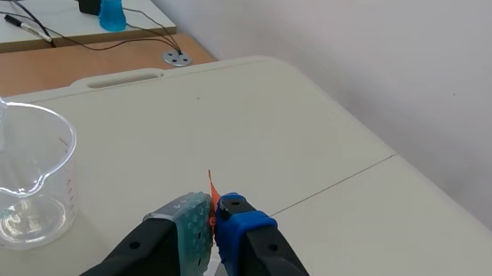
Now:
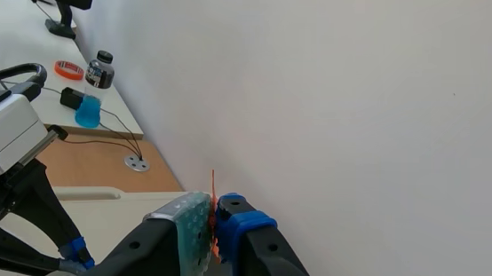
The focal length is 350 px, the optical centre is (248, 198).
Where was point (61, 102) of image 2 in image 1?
[81, 10]
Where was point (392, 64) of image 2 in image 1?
out of view
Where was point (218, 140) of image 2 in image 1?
[259, 2]
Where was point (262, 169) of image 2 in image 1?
[319, 19]
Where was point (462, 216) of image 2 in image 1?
out of view
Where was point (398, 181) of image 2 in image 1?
out of view
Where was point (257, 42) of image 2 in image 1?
out of view
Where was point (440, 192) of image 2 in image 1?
out of view
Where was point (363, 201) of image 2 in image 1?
[465, 13]
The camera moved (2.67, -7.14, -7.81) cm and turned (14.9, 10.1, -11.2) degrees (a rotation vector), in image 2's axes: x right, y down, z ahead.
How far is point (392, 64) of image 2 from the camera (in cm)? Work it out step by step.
Match in image 1: out of view, so can't triangulate
Estimated depth ≈ 59.6 cm
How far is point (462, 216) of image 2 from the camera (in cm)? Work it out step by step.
Match in image 1: out of view, so can't triangulate
Estimated depth ≈ 53.5 cm
